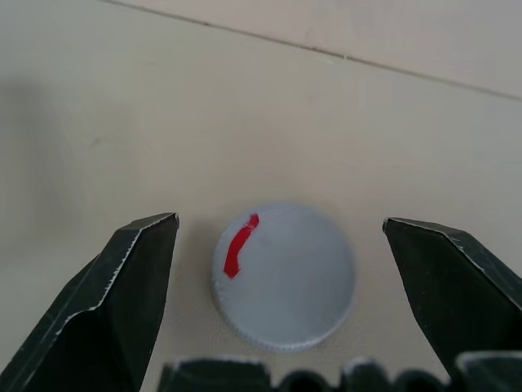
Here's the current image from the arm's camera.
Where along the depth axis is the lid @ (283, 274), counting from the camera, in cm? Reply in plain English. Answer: I'd say 9.9 cm.
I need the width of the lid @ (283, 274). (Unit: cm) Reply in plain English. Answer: Somewhere near 4.5 cm.
